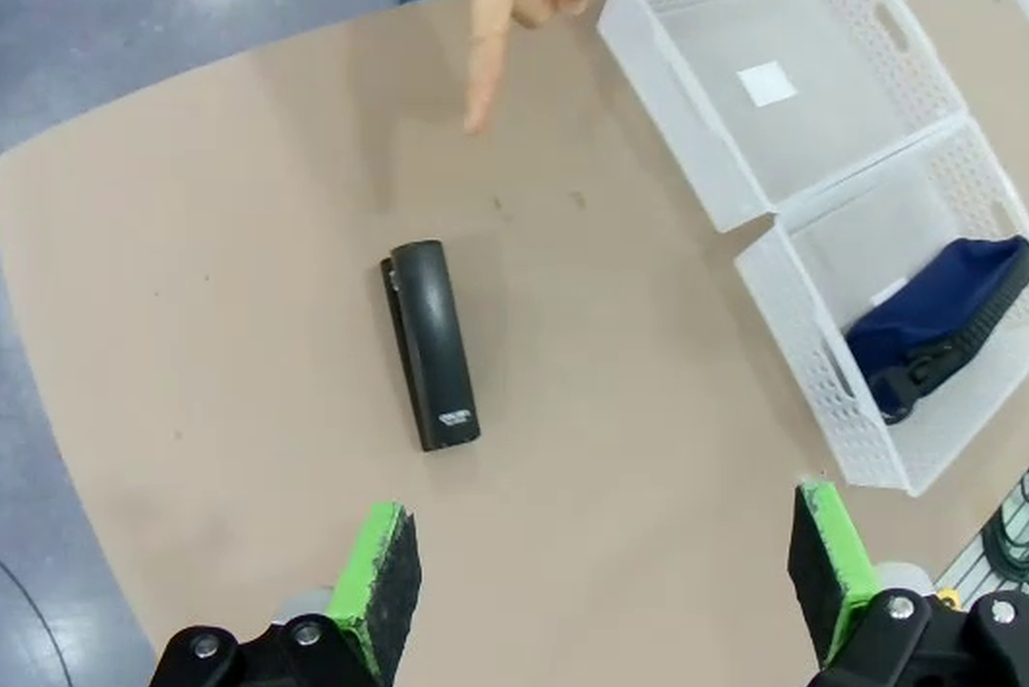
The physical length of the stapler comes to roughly eleven centimetres.
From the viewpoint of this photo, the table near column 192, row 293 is thirty-seven centimetres away.
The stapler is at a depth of thirty-six centimetres.
